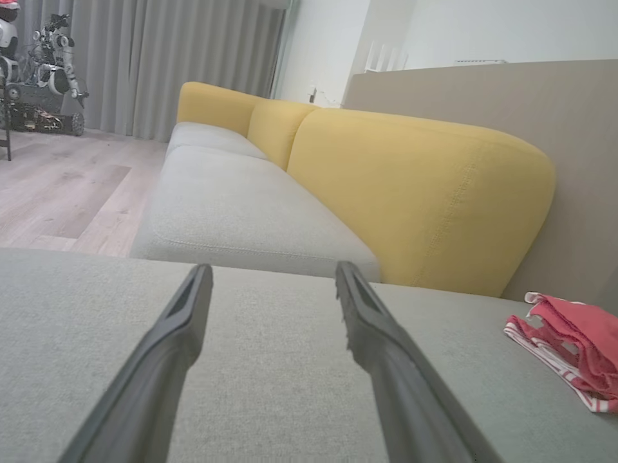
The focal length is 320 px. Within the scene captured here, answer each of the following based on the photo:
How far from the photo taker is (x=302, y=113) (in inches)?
66.06

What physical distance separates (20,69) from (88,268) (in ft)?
11.322

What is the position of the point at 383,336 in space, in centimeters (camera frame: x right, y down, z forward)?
(1.7, 2.5, 7.5)

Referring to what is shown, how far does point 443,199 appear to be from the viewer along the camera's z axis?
71.3 centimetres

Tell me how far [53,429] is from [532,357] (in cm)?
53.7

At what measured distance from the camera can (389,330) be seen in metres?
0.076

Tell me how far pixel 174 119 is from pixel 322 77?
1889 millimetres

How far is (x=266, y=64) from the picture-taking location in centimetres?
345.3

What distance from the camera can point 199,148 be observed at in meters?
1.438

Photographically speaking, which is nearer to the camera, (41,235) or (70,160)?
(41,235)

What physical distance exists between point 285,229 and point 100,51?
338.1 centimetres

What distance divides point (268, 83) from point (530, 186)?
3.332m

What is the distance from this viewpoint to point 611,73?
29.07 inches

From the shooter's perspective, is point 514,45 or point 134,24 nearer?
point 514,45

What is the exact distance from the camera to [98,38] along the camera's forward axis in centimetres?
280.3

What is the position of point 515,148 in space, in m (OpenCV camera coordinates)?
(0.433, -0.176, 0.715)

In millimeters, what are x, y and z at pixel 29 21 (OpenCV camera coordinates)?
(-2511, -1925, 2536)

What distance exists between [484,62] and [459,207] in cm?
102.1

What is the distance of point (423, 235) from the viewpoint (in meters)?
0.746

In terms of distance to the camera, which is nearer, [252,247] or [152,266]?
[152,266]

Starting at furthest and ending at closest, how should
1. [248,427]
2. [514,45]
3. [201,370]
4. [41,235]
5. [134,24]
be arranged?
[134,24] > [514,45] > [41,235] > [201,370] > [248,427]

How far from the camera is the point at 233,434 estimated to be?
21.7 cm

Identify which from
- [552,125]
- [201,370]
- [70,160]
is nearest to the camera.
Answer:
[201,370]
